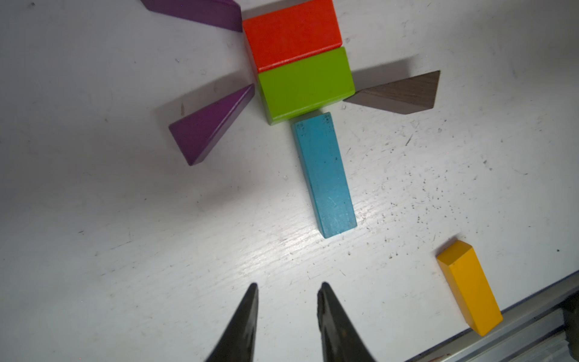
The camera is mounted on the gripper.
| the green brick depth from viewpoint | 5.3 inches |
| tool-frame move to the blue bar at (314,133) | 0.8 inches to the right / 1.8 inches up / 3.5 inches forward |
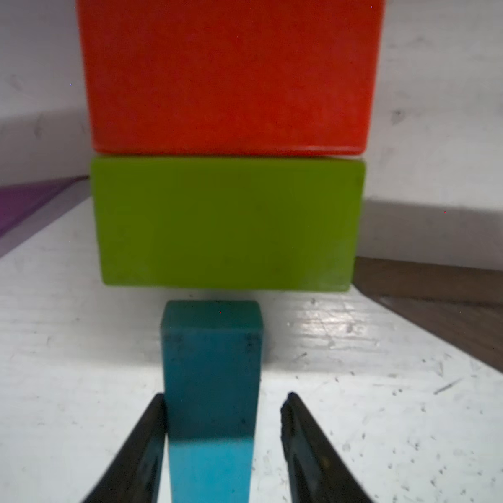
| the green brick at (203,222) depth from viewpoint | 2.6 inches |
